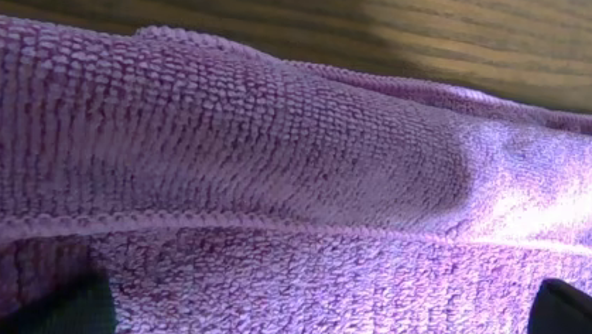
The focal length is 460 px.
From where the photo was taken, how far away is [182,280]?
10.7 centimetres

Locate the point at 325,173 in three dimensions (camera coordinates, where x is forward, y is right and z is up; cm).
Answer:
(10.4, 0.7, -0.1)

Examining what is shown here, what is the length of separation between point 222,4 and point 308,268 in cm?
7.2

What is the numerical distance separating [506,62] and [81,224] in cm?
15.8

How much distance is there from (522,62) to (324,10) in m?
0.10

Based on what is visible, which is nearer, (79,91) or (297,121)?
(79,91)

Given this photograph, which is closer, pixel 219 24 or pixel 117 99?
pixel 117 99

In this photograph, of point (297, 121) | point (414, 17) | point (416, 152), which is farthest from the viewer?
point (414, 17)

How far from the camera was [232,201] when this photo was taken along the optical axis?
0.331 feet

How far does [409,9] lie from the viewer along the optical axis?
0.15 metres

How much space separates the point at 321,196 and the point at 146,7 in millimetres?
60

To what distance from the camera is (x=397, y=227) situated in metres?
0.13

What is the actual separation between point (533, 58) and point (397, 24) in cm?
7.6

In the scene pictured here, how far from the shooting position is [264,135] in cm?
9.4

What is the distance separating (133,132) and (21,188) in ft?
0.07

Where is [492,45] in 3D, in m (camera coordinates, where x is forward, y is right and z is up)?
(0.169, 0.075, 0.046)

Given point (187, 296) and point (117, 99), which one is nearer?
point (117, 99)

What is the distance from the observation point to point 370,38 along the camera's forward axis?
0.457 ft

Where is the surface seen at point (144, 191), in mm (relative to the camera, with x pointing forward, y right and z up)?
(91, -29, -5)

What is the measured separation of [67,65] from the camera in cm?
7.4

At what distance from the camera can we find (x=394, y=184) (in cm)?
11.6

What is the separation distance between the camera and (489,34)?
168mm

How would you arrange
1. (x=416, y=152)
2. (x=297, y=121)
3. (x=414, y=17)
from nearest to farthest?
(x=297, y=121), (x=416, y=152), (x=414, y=17)
